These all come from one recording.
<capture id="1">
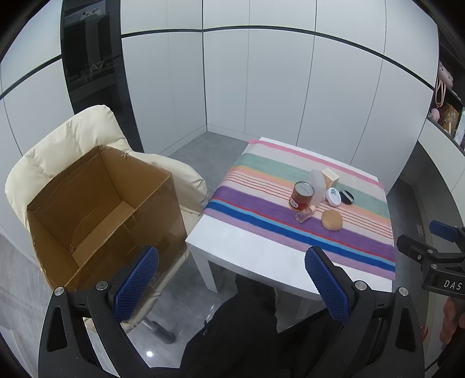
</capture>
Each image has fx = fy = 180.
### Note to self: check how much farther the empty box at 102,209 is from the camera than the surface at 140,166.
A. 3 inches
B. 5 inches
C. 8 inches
B. 5 inches

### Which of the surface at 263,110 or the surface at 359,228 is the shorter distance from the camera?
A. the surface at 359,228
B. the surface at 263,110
A. the surface at 359,228

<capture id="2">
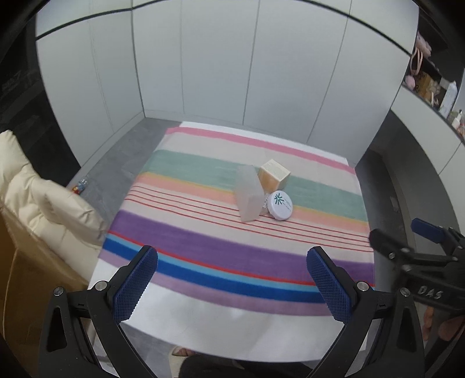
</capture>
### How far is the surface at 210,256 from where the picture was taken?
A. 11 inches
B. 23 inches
A. 11 inches

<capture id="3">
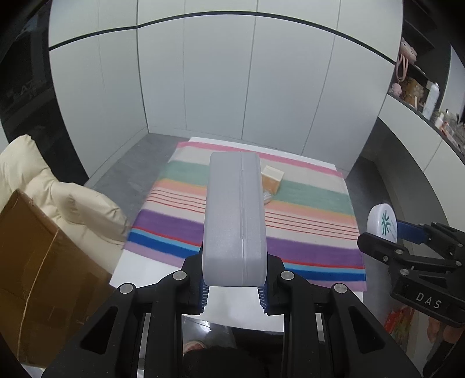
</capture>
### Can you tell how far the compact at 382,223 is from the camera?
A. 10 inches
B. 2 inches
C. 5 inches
C. 5 inches

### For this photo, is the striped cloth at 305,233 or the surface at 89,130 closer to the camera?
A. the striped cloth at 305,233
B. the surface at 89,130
A. the striped cloth at 305,233

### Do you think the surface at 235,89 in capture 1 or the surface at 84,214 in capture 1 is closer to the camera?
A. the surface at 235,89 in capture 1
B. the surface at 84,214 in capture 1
B. the surface at 84,214 in capture 1

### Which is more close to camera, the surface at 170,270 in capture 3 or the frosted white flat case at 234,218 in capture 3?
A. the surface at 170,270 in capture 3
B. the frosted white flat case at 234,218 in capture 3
B. the frosted white flat case at 234,218 in capture 3

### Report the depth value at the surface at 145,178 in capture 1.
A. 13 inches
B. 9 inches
A. 13 inches

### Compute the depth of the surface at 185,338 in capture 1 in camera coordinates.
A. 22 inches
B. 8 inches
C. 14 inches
A. 22 inches

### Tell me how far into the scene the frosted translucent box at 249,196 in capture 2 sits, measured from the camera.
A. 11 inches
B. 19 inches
A. 11 inches

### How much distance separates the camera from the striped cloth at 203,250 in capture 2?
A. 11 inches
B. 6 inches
A. 11 inches

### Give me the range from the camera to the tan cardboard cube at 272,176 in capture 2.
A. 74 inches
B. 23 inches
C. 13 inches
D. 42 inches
C. 13 inches

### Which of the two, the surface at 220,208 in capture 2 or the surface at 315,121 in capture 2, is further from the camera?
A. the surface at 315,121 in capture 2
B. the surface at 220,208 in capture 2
A. the surface at 315,121 in capture 2

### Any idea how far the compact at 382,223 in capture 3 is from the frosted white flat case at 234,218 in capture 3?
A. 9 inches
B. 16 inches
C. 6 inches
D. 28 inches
C. 6 inches

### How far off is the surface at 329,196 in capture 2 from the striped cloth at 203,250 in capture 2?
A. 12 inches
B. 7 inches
A. 12 inches

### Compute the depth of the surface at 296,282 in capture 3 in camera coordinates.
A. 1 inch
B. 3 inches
B. 3 inches

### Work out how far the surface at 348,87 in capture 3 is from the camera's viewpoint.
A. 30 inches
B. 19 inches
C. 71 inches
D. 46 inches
A. 30 inches

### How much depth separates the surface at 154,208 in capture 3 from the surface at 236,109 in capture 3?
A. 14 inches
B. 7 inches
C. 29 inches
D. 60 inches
C. 29 inches

